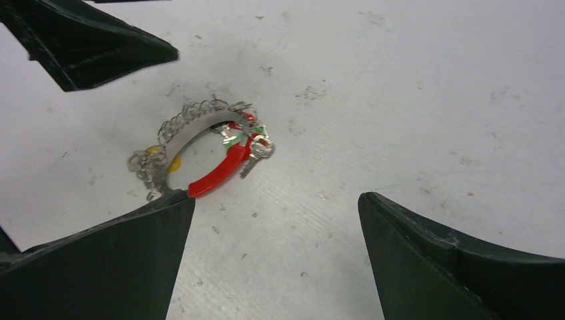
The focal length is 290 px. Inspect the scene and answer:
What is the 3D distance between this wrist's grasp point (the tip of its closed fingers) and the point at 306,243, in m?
0.159

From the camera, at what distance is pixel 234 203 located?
0.317 meters

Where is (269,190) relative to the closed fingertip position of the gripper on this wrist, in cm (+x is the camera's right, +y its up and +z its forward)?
(-0.9, -1.5, 16.8)

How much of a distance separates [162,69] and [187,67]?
3.7 cm

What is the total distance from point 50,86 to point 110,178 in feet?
0.647

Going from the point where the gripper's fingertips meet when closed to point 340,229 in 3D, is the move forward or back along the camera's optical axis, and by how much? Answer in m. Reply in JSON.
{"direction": "forward", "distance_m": 0.143}

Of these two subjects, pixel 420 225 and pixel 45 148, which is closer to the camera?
pixel 420 225

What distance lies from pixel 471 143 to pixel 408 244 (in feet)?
0.894

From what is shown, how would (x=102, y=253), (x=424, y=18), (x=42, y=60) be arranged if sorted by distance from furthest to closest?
(x=424, y=18) → (x=42, y=60) → (x=102, y=253)

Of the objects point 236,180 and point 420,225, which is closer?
point 420,225

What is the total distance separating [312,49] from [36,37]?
0.946 feet

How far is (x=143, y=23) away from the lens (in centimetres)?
44.3

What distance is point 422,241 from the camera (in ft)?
0.271

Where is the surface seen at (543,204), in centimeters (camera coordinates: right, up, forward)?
(25.3, -4.3, 27.5)

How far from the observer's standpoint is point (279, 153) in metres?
0.332

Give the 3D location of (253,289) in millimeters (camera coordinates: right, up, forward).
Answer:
(-26, -127, 282)

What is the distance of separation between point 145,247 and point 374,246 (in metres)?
0.090

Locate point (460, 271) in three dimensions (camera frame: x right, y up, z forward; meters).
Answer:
(0.042, -0.026, 0.066)

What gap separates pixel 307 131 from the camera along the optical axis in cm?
33.7

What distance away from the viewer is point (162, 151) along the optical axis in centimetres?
35.4

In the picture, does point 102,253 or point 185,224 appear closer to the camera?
point 102,253

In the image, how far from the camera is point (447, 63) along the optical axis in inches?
13.60

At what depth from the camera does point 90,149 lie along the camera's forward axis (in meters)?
0.370

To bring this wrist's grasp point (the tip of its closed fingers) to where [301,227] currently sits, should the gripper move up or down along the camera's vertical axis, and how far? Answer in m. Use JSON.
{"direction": "down", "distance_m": 0.051}

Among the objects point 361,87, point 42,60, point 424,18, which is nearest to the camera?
point 42,60

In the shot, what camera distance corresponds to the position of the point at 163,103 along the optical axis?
380mm

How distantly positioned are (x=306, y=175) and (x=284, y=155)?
3.4 centimetres
